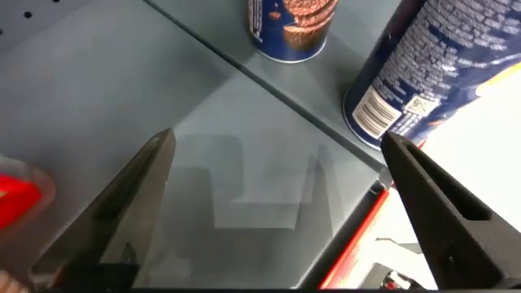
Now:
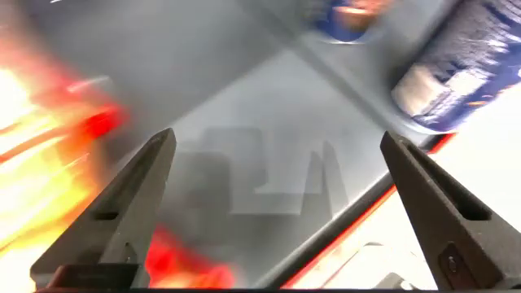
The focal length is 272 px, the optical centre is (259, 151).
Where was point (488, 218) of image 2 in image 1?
on the gripper
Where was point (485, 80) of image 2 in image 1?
[439, 103]
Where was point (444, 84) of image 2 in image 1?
[400, 108]
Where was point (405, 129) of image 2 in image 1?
[369, 149]
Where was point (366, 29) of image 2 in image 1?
[314, 47]
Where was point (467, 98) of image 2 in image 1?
[425, 120]
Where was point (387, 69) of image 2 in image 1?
[340, 87]
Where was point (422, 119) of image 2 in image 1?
hidden
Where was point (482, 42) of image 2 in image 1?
[433, 67]
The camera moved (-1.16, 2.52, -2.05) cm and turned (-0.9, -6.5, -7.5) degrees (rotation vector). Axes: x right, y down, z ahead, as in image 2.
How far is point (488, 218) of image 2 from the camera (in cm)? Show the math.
In image 1: it moves with the camera, so can't triangulate
Depth ≈ 8.2 cm
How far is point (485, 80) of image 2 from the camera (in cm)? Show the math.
In image 1: (439, 103)
Lens distortion: small
Without the rotation = (439, 103) rotated by (0.9, 6.5, 7.5) degrees = (493, 122)
Shift in y = 122 - 80 = 42 px
Pixels from centre = 122 - 151 = -29 px
Depth = (focal length * move down - pixels from centre * move ahead) / shift = (272 * 2.52 - (-29) * (-2.05)) / 42 = (685.44 - 59.45) / 42 = 625.99 / 42 = 14.9 cm
